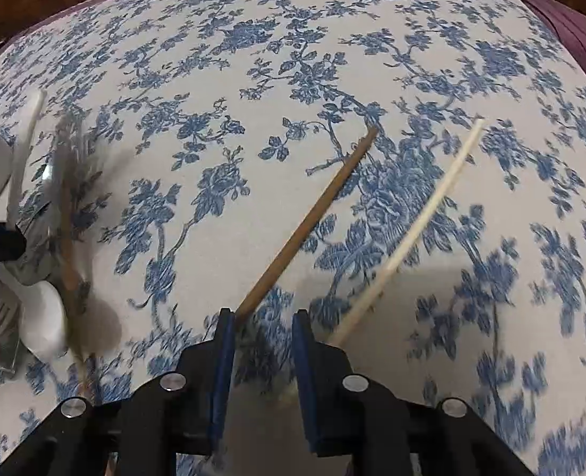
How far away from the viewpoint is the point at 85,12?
1.379 ft

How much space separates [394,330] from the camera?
128 mm

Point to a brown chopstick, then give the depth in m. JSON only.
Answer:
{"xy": [308, 222], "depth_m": 0.156}

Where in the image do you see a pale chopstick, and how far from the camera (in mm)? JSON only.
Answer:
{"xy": [409, 238], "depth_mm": 146}

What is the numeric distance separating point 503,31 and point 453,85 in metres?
0.17

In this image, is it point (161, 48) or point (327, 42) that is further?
point (161, 48)

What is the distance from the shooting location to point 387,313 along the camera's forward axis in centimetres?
13.2

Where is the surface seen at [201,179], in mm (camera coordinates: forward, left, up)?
(175, 50, 32)

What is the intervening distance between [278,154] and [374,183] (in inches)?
2.17

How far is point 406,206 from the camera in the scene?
15.5 cm

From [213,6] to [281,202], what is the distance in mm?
304

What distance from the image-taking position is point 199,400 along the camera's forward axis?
0.234ft

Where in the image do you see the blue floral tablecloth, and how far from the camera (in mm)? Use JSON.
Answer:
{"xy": [292, 58], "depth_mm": 226}

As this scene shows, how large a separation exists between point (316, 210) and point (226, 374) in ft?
0.31

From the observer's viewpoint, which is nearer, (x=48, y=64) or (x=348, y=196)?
(x=348, y=196)

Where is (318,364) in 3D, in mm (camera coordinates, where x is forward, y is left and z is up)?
(88, -8, -36)

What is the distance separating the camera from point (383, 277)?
0.14 m

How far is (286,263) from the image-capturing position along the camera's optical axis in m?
0.15

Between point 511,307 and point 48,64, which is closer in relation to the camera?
point 511,307

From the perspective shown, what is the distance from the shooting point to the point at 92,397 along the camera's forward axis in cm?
12.1
